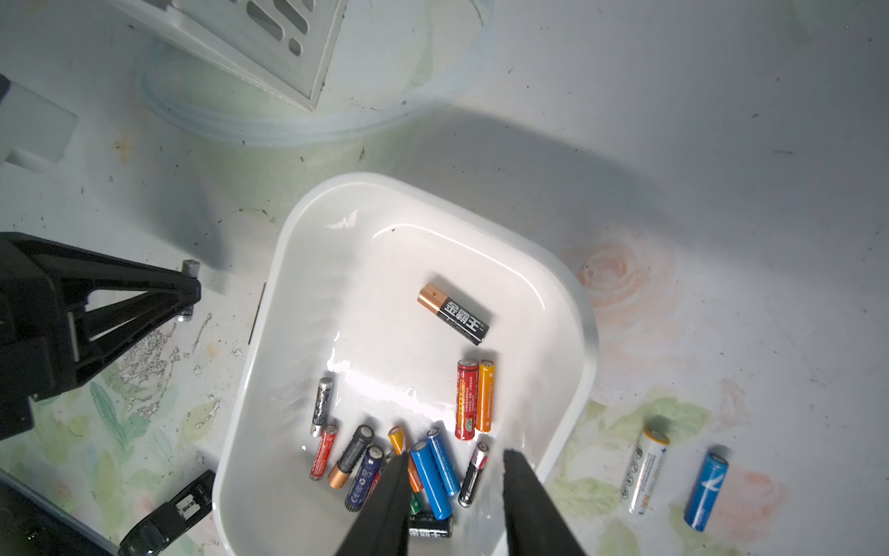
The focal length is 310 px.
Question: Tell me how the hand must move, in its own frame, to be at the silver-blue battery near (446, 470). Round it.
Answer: left 0 centimetres / down 12 centimetres / forward 8 centimetres

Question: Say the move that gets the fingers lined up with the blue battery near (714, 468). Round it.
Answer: right 16 centimetres / down 8 centimetres

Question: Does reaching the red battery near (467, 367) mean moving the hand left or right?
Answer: right

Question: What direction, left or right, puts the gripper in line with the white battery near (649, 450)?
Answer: right

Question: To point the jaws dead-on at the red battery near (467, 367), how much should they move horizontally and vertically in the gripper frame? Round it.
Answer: right 1 centimetre / down 5 centimetres

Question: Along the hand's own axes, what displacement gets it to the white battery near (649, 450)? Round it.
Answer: right 12 centimetres / down 8 centimetres / forward 6 centimetres

